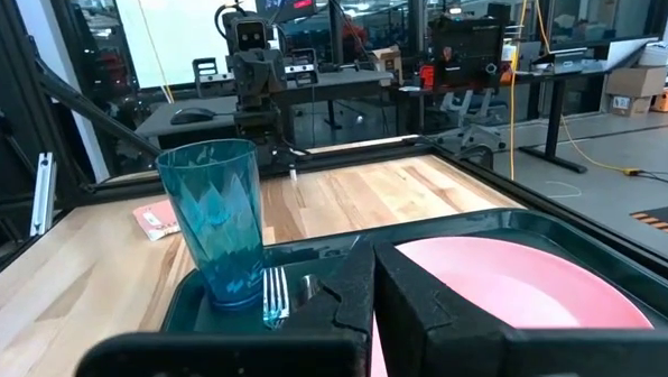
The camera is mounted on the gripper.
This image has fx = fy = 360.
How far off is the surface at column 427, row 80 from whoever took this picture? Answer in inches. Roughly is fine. 102
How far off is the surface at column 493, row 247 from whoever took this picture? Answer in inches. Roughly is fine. 16
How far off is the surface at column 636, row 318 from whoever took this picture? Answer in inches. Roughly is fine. 11
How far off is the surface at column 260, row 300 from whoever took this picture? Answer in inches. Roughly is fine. 15
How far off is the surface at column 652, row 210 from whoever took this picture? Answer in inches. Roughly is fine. 92
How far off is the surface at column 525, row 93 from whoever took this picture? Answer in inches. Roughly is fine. 178
